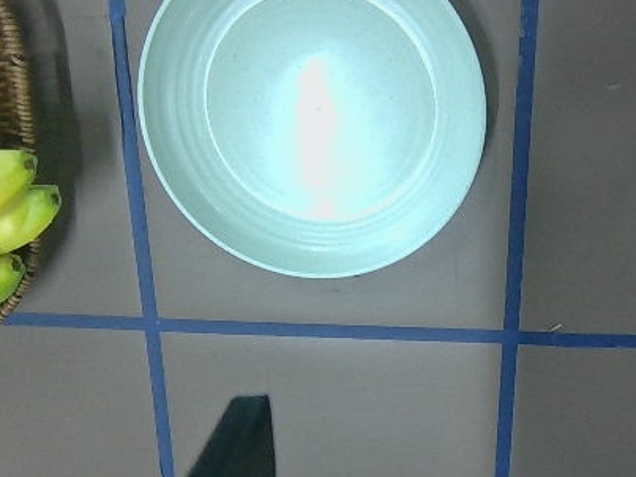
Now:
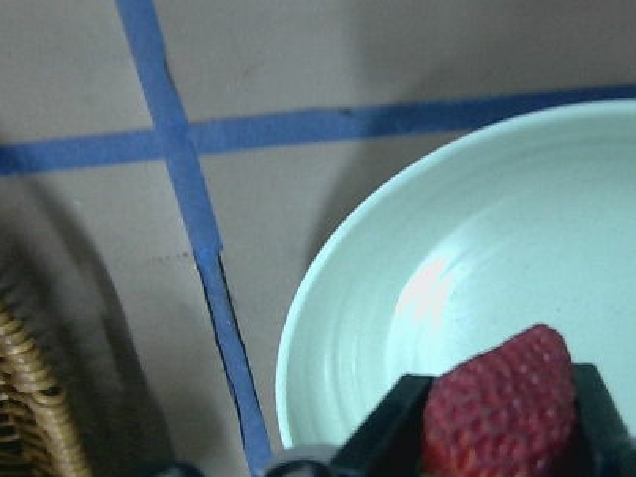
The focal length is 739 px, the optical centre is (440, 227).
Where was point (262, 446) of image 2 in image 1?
[134, 153]
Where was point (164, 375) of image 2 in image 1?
[84, 94]
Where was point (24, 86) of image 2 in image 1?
out of view
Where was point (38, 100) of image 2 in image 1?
out of view
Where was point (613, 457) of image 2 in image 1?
on the gripper
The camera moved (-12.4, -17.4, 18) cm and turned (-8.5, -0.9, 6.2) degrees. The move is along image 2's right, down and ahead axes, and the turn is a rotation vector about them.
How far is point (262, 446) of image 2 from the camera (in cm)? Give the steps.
Same point in image 1: (134, 153)
Lens distortion: small
Corrected for the turn = (134, 153) rotated by (8.5, 0.9, -6.2) degrees = (128, 75)
Disparity in y = 75 - 446 = -371 px
Pixels from centre = 75 - 227 = -152 px
Depth = (focal length × move down - pixels from centre × move ahead) / disparity = (739 × (-17.4) - (-152) × 18) / (-371) = (-12858.6 - (-2736)) / (-371) = -10122.6 / (-371) = 27.3 cm
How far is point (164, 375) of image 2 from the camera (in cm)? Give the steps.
Same point in image 1: (84, 94)
Lens distortion: small
Corrected for the turn = (84, 94) rotated by (8.5, 0.9, -6.2) degrees = (68, 19)
Disparity in y = 19 - 375 = -356 px
Pixels from centre = 19 - 227 = -208 px
Depth = (focal length × move down - pixels from centre × move ahead) / disparity = (739 × (-17.4) - (-208) × 18) / (-356) = (-12858.6 - (-3744)) / (-356) = -9114.6 / (-356) = 25.6 cm
